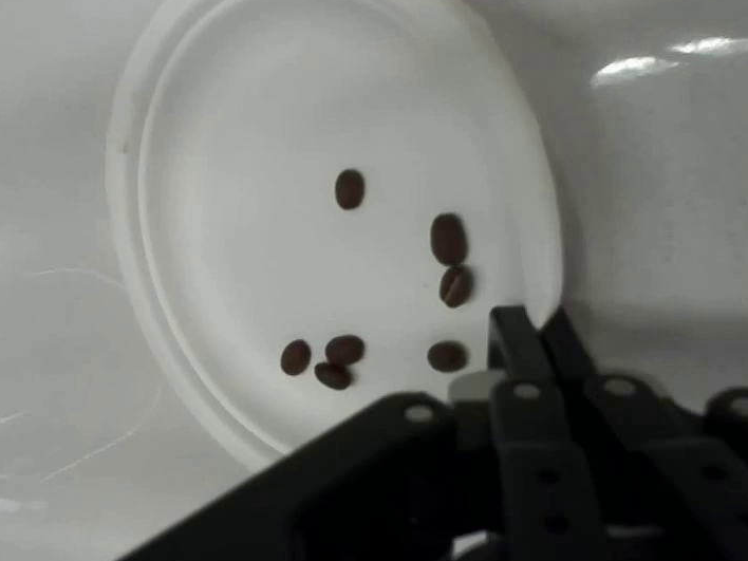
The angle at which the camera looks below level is 53 deg.
